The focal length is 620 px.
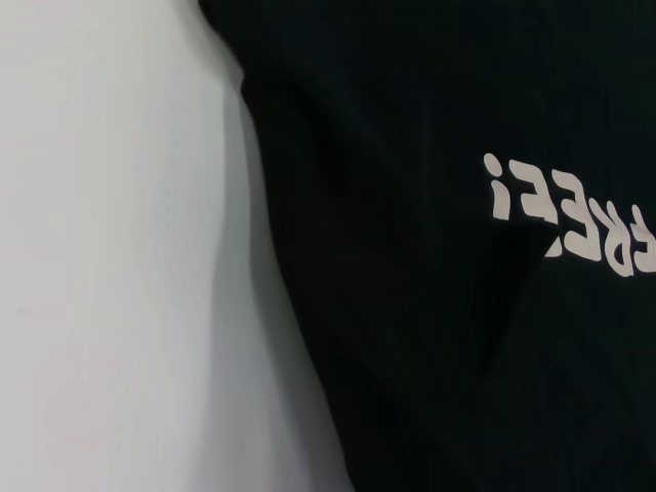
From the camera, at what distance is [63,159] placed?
17.9 cm

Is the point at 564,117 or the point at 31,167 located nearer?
the point at 31,167

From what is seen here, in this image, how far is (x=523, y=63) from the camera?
371mm

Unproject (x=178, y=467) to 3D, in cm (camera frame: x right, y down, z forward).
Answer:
(-3.9, 6.0, 17.2)

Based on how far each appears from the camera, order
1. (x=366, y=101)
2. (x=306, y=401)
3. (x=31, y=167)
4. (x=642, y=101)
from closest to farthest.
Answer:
1. (x=31, y=167)
2. (x=306, y=401)
3. (x=366, y=101)
4. (x=642, y=101)

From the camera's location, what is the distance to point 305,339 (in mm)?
207

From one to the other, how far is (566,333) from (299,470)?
172 millimetres

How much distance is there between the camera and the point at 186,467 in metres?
0.173

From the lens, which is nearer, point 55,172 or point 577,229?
point 55,172

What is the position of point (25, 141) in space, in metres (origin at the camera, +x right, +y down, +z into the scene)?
(-0.082, -0.030, 0.174)

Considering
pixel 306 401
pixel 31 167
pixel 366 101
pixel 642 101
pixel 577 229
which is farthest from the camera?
pixel 642 101

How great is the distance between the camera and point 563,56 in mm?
409

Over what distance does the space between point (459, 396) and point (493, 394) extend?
0.024 metres

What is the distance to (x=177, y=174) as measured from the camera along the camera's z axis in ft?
0.663

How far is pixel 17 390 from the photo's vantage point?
154mm

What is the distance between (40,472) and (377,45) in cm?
21.2

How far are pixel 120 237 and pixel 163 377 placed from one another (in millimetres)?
43

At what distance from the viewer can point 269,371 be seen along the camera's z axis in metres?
0.200

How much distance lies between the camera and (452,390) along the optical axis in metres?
0.231

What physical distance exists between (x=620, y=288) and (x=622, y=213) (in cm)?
5.7

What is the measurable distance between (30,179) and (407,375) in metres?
0.135

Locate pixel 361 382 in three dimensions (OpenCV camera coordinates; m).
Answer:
(0.014, 0.045, 0.210)

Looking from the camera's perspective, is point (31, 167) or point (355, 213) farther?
point (355, 213)
